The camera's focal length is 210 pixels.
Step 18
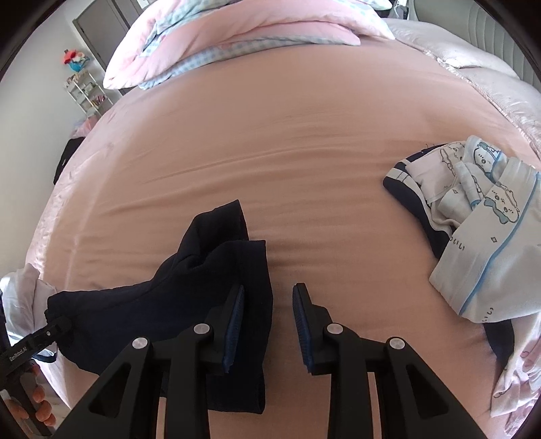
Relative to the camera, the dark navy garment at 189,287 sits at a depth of 118 millimetres.
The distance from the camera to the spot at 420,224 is 123 millimetres.
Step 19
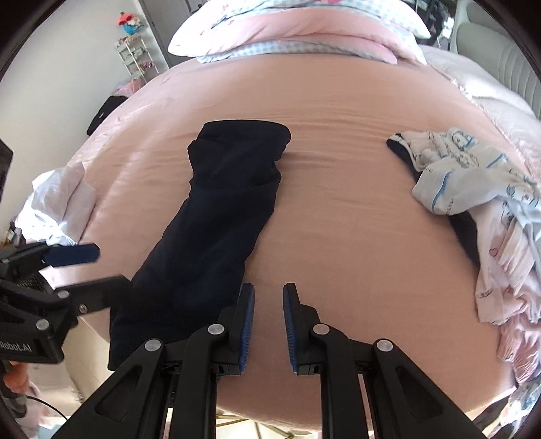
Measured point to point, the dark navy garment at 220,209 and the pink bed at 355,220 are 114 millimetres apart.
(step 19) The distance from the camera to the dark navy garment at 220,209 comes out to 166 millimetres.
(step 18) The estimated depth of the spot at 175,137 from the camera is 272 millimetres.
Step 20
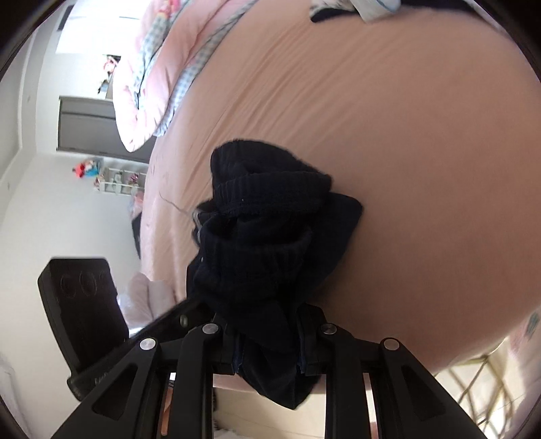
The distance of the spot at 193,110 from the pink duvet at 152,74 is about 327 millimetres.
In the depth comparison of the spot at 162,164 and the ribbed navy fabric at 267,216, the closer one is the ribbed navy fabric at 267,216.
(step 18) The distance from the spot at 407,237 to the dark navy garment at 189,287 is 146 millimetres.
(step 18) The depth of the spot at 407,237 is 122 millimetres.
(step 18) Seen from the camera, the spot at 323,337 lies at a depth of 71 millimetres.
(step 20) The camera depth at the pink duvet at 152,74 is 489 millimetres.
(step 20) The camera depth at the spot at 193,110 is 454 millimetres.
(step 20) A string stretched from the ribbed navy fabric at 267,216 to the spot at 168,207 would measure 462 millimetres.
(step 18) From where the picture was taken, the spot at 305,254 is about 138 millimetres away.
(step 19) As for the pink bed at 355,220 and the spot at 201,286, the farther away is the pink bed at 355,220.
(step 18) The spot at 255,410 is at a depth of 86 millimetres.
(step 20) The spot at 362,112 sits 100 millimetres from the camera.
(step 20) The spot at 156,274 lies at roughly 530 millimetres from the camera.
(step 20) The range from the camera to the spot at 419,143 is 75 millimetres.
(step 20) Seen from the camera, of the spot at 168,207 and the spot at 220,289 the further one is the spot at 168,207.
